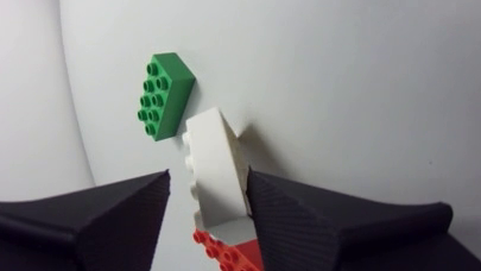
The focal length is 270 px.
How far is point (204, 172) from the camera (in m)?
0.11
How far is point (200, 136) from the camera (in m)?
0.12
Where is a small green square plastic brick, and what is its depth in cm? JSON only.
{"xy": [169, 82], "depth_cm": 17.6}
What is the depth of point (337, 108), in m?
0.10
